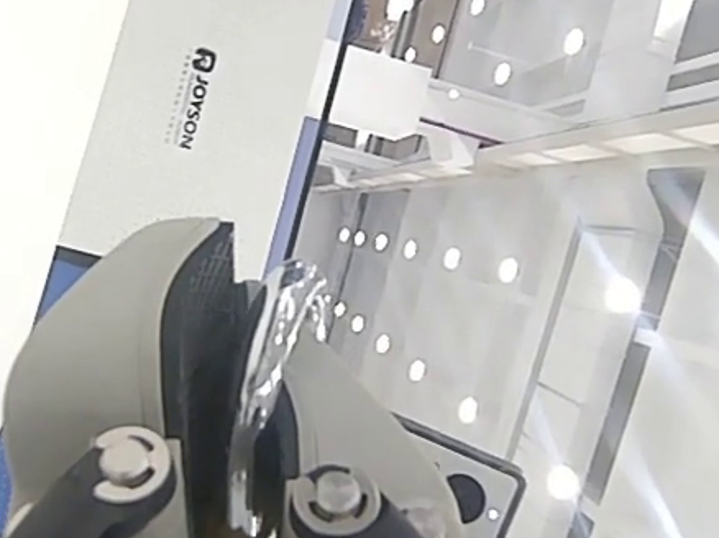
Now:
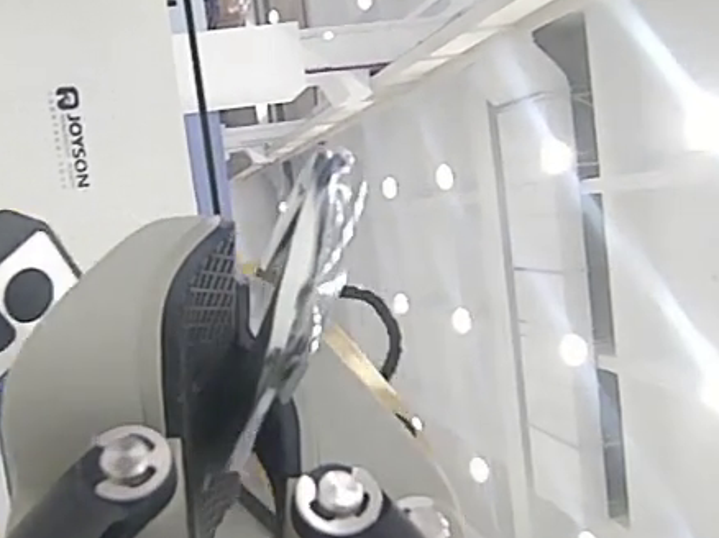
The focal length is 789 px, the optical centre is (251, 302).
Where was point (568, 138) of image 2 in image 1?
[641, 282]
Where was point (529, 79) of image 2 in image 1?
[627, 212]
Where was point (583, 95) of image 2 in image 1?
[672, 249]
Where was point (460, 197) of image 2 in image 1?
[515, 295]
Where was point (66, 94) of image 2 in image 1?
[204, 56]
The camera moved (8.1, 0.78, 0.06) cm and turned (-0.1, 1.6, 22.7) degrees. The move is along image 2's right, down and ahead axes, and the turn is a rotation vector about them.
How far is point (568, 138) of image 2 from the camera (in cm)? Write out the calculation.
Match in image 1: (641, 282)
Lens distortion: small
Without the rotation = (641, 282) rotated by (0.1, -1.6, -22.7) degrees = (577, 138)
Disparity in x = 577 - 568 = 9 px, too small to triangulate
Depth by eye: about 549.3 cm
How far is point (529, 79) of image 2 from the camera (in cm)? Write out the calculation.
Match in image 1: (627, 212)
Lens distortion: small
Without the rotation = (627, 212) rotated by (0.1, -1.6, -22.7) degrees = (538, 79)
Disparity in x = 538 - 529 = 9 px, too small to triangulate
Depth by eye: about 568.2 cm
